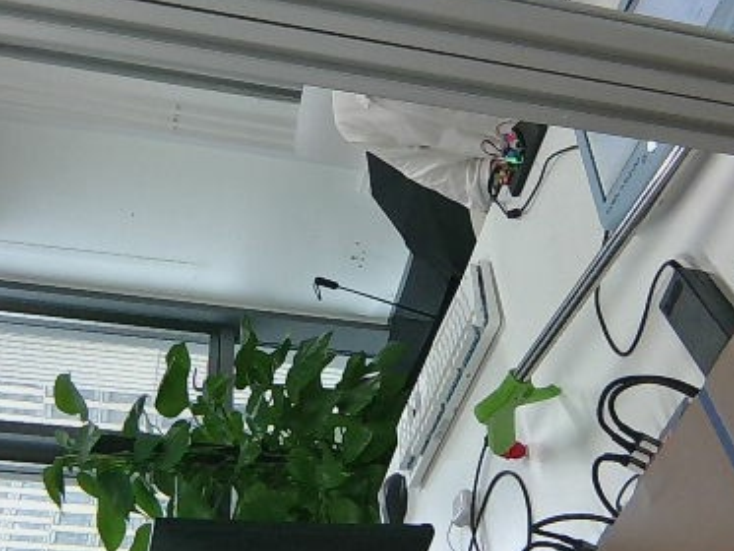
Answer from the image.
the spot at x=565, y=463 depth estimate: 1.048 m.
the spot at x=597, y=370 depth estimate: 1.001 m.
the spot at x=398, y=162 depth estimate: 1.708 m.
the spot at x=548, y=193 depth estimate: 1.184 m.
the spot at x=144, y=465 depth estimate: 2.999 m.
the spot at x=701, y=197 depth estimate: 0.850 m.
